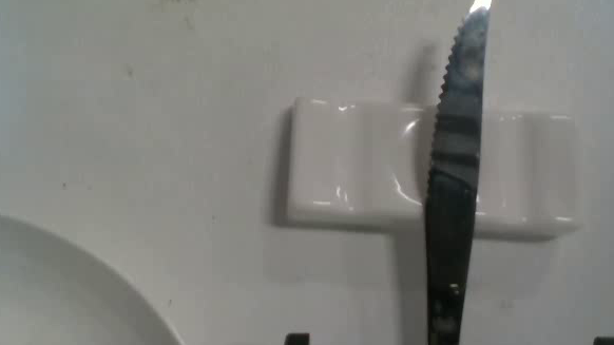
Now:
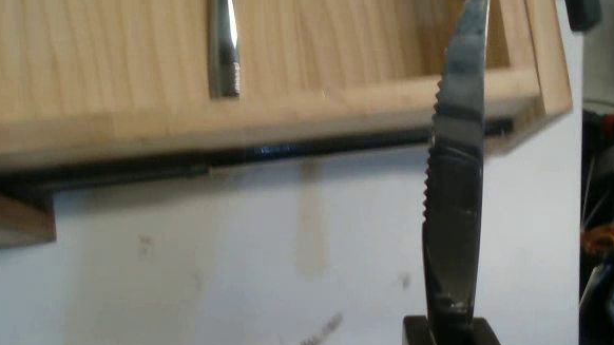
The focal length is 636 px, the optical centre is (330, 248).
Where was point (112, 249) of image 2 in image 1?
out of view
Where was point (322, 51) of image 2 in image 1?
out of view
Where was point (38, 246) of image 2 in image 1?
out of view
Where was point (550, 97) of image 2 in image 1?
out of view
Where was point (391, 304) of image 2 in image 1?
out of view
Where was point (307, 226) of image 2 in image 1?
out of view
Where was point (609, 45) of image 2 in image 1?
out of view
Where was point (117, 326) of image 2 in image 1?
out of view
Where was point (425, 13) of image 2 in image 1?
out of view
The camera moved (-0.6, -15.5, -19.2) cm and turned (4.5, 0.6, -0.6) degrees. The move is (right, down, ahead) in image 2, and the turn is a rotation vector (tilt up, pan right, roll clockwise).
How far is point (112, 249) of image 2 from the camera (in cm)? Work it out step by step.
Match in image 1: out of view, so can't triangulate
Estimated depth ≈ 43.1 cm
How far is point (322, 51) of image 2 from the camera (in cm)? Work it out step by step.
Match in image 1: out of view, so can't triangulate
Estimated depth ≈ 43.4 cm
